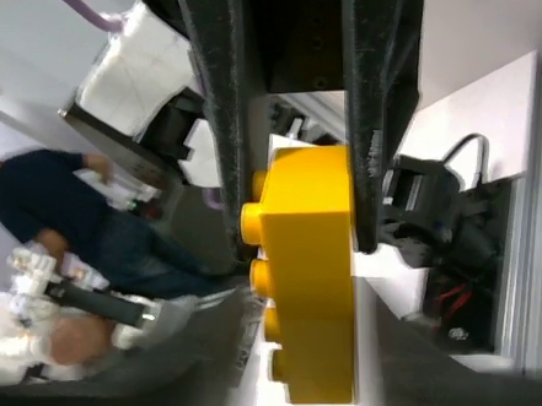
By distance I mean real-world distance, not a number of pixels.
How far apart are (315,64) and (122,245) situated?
7.324 feet

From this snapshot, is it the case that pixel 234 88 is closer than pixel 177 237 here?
Yes

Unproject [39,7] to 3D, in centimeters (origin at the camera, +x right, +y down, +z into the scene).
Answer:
(-101.4, -86.1, 228.2)

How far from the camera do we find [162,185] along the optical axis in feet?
1.637

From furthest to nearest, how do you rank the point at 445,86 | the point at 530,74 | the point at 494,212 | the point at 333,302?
the point at 445,86 → the point at 530,74 → the point at 494,212 → the point at 333,302

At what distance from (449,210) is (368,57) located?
13.26 inches

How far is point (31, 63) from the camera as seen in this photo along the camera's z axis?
2.461m

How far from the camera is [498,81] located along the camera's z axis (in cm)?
61.7

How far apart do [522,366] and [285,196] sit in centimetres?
38.8

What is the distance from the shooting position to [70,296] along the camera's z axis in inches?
41.52

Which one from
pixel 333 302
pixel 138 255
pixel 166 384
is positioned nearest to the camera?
pixel 166 384

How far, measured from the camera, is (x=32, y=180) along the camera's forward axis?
2.146 m

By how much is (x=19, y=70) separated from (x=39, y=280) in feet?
5.969

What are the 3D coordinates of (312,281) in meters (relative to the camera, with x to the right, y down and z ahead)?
(0.009, 0.018, 0.107)

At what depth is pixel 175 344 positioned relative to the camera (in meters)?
0.092

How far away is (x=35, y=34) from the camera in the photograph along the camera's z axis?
2.369m

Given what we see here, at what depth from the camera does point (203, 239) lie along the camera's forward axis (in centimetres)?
206.6

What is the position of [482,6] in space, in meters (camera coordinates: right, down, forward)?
(0.256, -0.239, 0.567)

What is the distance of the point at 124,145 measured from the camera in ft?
1.451

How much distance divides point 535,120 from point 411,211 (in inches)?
9.59

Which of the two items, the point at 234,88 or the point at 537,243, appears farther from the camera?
the point at 537,243

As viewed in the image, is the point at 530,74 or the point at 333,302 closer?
the point at 333,302

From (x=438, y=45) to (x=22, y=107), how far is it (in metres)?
2.516
